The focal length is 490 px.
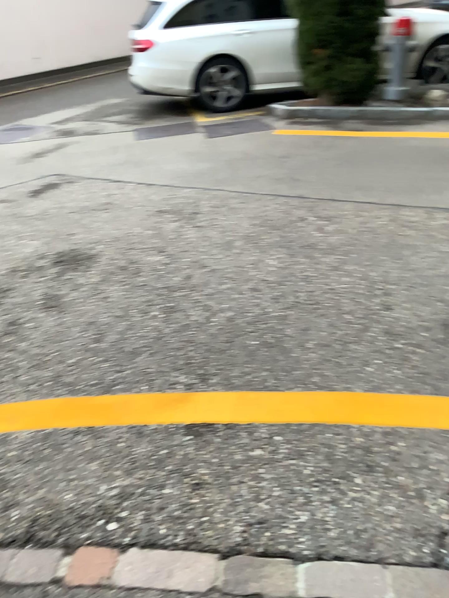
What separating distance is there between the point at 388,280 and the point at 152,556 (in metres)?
1.68

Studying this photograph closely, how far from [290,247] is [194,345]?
99 cm

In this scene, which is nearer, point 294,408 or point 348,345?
point 294,408

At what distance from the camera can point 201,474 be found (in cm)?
159

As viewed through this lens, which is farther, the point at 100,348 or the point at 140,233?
the point at 140,233

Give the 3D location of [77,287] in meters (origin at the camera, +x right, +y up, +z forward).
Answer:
(-0.80, 0.03, 2.72)

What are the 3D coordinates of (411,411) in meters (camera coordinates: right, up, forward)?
(0.65, -0.41, 1.72)

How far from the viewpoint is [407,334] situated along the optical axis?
208cm

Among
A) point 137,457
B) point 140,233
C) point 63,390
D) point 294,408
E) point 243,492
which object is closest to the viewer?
point 243,492

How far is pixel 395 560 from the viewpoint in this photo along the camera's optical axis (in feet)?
4.21

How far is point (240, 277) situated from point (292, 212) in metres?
0.89

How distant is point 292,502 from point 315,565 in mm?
202

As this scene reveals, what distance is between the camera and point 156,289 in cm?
260

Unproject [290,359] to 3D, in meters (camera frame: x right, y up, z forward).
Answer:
(0.27, -0.27, 2.02)

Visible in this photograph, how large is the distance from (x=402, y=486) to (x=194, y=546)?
2.09 ft

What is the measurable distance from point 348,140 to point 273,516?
3.97 meters

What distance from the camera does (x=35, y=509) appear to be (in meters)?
1.53

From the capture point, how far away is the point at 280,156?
14.4 ft

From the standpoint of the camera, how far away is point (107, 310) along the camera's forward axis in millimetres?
2477

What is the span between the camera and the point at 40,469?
1663 mm

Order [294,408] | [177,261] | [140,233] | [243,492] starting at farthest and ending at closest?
[140,233], [177,261], [294,408], [243,492]

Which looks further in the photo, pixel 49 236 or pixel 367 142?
pixel 367 142

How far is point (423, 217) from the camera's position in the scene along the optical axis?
9.88 ft
